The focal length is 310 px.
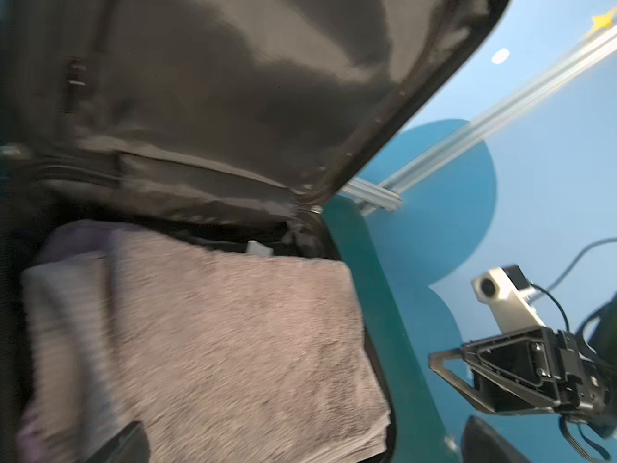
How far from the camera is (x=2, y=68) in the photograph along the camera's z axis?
0.573 ft

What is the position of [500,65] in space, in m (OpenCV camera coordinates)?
(0.376, -0.301, 0.616)

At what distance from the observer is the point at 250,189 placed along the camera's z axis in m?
0.360

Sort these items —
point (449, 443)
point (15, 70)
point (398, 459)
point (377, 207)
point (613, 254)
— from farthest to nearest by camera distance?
1. point (377, 207)
2. point (449, 443)
3. point (613, 254)
4. point (398, 459)
5. point (15, 70)

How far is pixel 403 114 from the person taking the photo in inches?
15.70

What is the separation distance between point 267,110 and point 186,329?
204 mm

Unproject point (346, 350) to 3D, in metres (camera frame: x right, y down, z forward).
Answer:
(0.042, 0.122, 0.336)

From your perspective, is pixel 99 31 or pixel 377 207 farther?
pixel 377 207

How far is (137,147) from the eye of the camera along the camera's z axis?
267mm

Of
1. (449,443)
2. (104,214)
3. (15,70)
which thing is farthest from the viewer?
(449,443)

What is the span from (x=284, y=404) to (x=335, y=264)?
0.154 metres

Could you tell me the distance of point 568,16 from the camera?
540mm

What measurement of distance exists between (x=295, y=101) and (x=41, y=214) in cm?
23.3

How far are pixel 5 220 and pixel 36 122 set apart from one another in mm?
65

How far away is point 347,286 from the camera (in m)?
0.372

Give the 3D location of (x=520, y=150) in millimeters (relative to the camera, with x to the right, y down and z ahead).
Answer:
(456, -162, 672)

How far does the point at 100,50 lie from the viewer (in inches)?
7.86

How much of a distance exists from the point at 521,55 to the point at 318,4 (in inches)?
21.51

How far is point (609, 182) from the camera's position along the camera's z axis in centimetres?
57.9

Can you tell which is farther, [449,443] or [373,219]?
[373,219]

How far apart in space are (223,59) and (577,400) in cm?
37.8

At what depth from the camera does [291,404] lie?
0.268 meters

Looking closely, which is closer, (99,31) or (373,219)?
(99,31)
